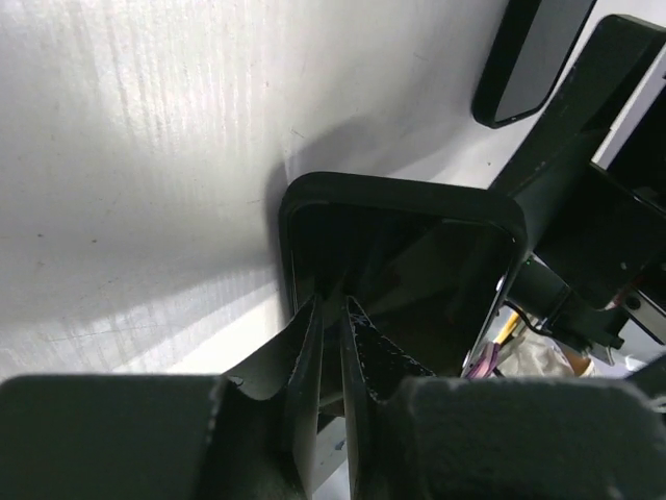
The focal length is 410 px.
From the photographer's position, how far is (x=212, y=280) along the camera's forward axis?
12.9 centimetres

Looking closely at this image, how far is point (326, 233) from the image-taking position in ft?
0.405

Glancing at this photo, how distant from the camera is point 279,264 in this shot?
0.496 ft

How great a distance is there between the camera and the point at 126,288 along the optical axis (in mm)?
106

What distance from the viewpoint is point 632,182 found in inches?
6.38

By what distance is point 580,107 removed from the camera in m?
0.144

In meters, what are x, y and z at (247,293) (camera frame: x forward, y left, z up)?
(0.146, 0.032, -0.013)

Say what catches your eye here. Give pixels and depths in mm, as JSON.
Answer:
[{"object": "phone case", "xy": [406, 200], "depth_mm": 117}]

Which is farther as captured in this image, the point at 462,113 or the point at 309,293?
the point at 462,113

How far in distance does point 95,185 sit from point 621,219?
180 millimetres

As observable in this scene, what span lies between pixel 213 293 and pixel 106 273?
1.50 inches

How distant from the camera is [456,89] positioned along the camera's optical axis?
0.175 meters

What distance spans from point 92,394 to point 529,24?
7.76 inches

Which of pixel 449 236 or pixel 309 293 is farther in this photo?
pixel 309 293

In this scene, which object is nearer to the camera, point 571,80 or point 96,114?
point 96,114

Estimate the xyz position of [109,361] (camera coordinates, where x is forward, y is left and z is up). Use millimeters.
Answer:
(115, 64, -30)

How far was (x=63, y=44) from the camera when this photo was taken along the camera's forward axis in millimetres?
68

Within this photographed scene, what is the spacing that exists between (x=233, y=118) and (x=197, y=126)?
10mm
